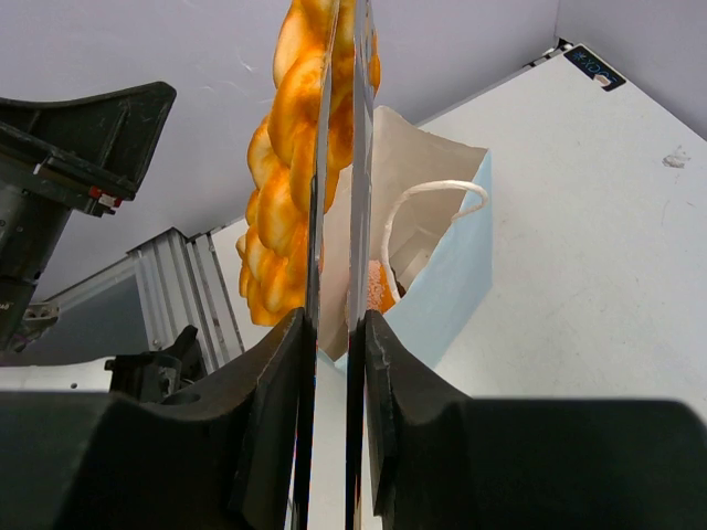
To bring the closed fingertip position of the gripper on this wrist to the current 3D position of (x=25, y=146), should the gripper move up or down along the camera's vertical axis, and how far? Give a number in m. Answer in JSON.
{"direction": "up", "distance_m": 0.085}

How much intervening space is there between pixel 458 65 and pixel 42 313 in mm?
824

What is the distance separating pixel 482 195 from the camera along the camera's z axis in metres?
0.33

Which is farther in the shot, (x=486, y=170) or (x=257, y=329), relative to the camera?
(x=257, y=329)

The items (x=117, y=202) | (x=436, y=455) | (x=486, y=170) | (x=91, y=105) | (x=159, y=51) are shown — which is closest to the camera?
(x=436, y=455)

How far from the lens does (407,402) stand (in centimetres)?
7.2

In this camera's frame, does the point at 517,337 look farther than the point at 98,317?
No

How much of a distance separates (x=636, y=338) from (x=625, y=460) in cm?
56.3

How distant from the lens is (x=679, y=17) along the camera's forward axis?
1.762ft

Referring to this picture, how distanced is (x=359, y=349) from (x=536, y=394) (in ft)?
1.44

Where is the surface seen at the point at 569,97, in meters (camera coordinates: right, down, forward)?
(0.337, -0.272, 0.670)

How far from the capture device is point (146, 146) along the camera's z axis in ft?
0.93

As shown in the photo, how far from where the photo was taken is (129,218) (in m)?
0.69

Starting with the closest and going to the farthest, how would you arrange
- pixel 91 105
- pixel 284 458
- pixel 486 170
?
pixel 284 458 → pixel 91 105 → pixel 486 170

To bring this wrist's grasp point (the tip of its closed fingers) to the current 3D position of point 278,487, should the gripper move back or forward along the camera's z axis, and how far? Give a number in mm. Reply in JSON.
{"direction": "back", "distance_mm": 52}

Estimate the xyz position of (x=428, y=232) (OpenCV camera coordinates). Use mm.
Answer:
(101, -53, 589)

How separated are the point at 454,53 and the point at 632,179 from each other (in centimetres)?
33.0

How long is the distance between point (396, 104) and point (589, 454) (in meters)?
0.75

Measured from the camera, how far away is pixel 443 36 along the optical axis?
65.5cm

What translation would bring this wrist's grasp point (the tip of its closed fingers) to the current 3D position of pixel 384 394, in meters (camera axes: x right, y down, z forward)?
(0.012, 0.006, -0.070)

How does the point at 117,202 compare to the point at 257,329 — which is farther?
the point at 257,329

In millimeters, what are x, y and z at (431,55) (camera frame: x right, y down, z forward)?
(121, -338, 673)

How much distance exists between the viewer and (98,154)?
10.45 inches

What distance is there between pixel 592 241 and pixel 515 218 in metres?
0.10

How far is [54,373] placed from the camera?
0.47 m

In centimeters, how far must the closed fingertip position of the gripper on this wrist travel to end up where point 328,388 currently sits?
43.8

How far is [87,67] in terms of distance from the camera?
49.4cm
